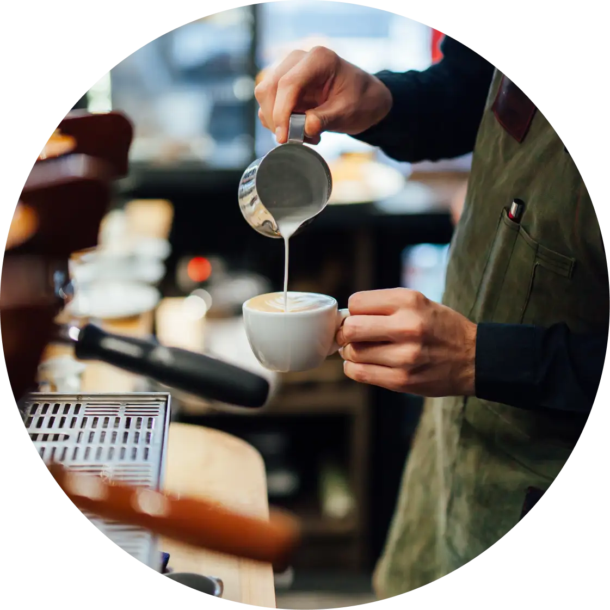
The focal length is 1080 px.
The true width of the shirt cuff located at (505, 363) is eight centimetres.
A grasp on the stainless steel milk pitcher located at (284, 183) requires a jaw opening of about nine centimetres.
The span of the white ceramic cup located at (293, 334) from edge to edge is nine centimetres.
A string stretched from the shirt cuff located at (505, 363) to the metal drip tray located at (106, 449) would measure forty centimetres.
